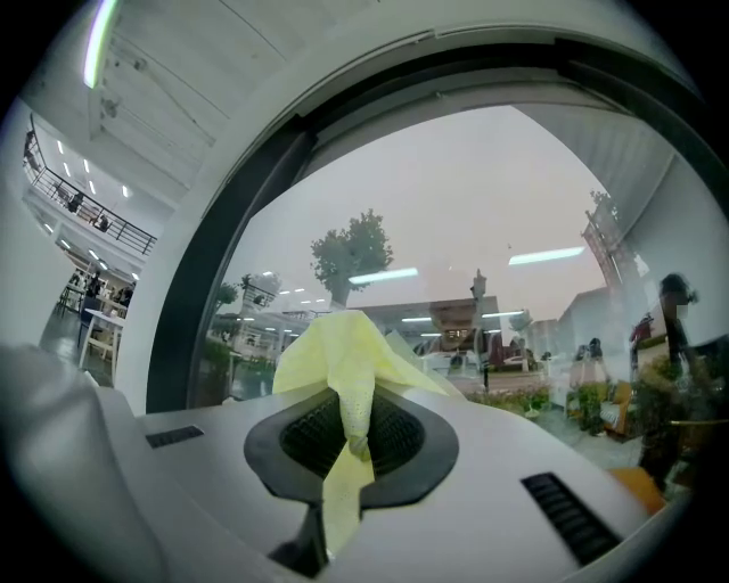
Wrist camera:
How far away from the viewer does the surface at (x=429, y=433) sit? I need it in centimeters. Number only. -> 6.8
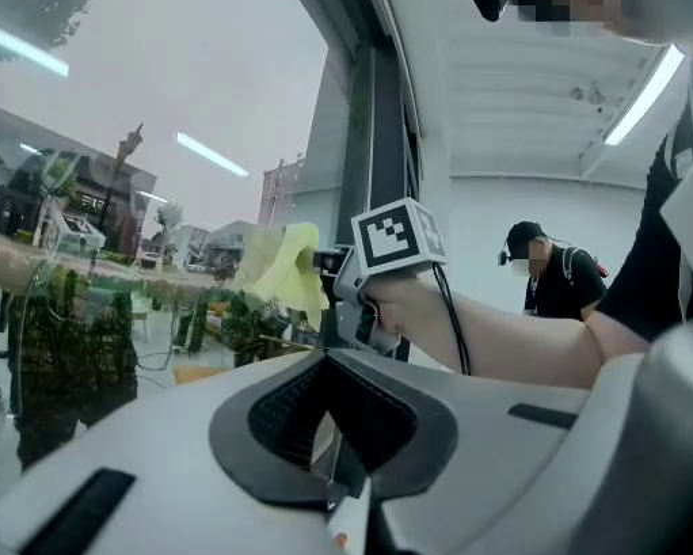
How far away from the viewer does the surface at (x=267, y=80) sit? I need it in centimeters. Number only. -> 39.4
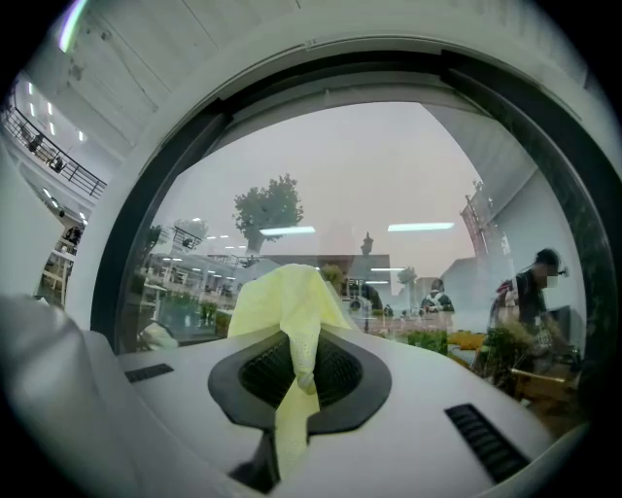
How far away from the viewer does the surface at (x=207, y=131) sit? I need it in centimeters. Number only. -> 74.8
